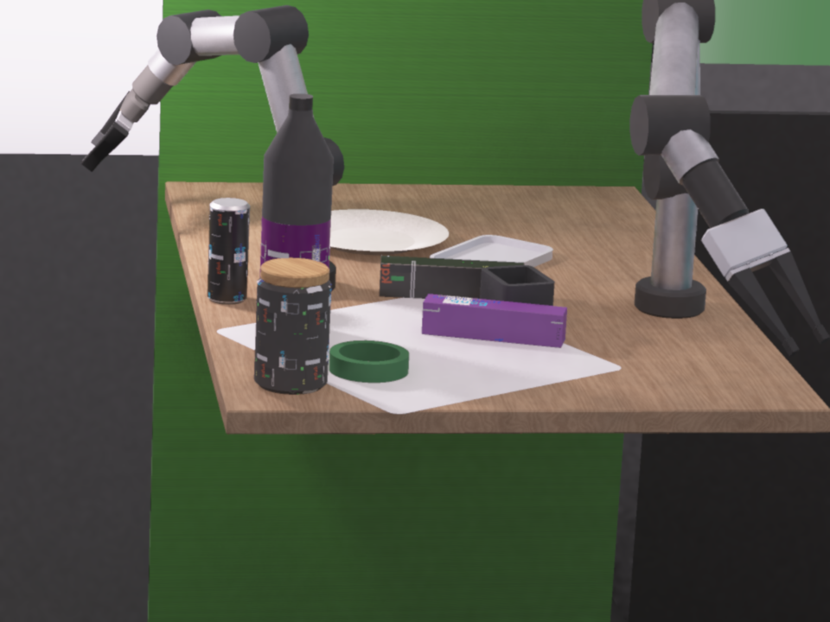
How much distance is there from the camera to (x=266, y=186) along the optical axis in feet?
11.987

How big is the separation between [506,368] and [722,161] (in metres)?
1.337

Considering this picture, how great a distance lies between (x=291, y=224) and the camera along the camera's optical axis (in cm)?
364.4

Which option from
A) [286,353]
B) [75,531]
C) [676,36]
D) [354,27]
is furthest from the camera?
[75,531]

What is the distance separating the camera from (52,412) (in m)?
6.047

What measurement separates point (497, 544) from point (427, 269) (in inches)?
36.56

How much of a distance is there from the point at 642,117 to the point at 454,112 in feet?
3.309

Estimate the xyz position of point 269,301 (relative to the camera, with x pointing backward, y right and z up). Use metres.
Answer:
(-3.460, -0.174, 0.012)

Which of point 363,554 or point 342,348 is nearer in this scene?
point 342,348

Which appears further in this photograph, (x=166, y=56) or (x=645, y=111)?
(x=166, y=56)

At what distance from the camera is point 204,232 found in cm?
417.8

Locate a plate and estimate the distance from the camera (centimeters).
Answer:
[382, 231], 421.5 centimeters

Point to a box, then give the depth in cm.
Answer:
[494, 320], 372.9 cm

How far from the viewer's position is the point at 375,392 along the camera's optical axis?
11.526 feet

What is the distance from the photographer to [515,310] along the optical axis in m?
3.722

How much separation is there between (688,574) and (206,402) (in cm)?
100.7

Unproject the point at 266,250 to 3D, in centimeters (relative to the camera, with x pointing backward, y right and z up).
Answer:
(-367.2, -18.7, 7.7)

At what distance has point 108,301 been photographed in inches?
268.99

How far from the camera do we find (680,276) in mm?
3878
